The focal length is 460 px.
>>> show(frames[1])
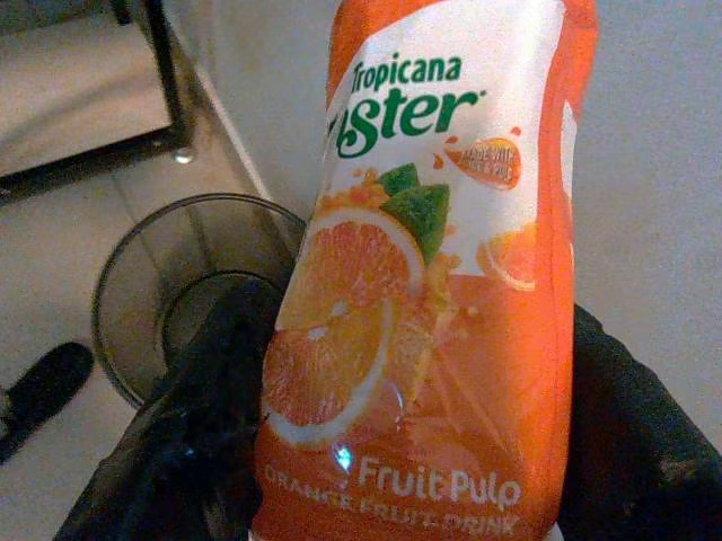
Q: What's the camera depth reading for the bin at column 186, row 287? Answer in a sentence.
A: The bin at column 186, row 287 sits 0.643 metres from the camera.
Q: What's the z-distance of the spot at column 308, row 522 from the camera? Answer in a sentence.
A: The distance from the camera to the spot at column 308, row 522 is 0.061 metres.
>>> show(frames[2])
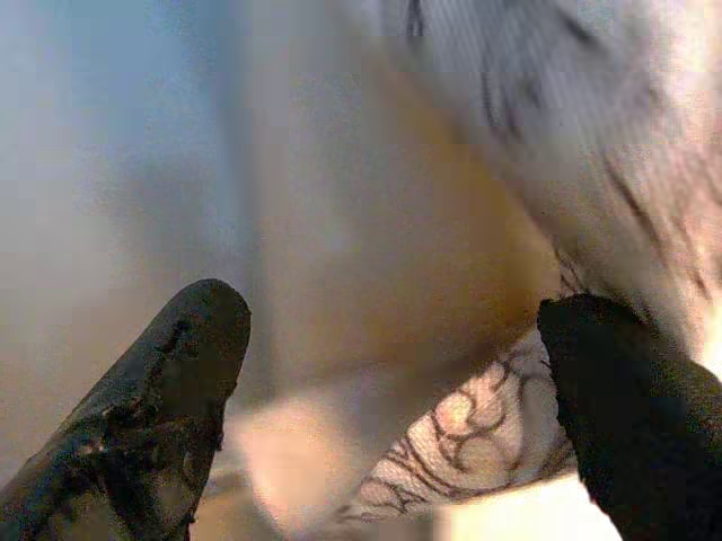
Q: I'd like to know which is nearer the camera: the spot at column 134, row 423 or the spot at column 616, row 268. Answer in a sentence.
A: Comparing the spot at column 134, row 423 and the spot at column 616, row 268, the smaller distance from the camera belongs to the spot at column 134, row 423.
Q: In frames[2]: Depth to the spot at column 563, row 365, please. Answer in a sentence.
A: The camera is separated from the spot at column 563, row 365 by 0.087 metres.
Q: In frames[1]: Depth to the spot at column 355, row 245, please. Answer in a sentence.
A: The distance between the lens and the spot at column 355, row 245 is 0.069 metres.
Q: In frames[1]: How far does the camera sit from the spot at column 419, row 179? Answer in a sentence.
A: The spot at column 419, row 179 appears at a camera distance of 0.070 metres.
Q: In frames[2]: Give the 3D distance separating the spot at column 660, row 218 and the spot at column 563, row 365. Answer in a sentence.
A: Measured in 3D, the distance from the spot at column 660, row 218 to the spot at column 563, row 365 is 0.032 metres.
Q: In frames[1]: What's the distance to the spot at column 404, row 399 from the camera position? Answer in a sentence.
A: Looking through the camera, the spot at column 404, row 399 is about 0.061 metres away.
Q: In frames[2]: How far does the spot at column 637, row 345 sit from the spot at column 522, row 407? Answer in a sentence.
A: Between the spot at column 522, row 407 and the spot at column 637, row 345, the distance is 0.031 metres.
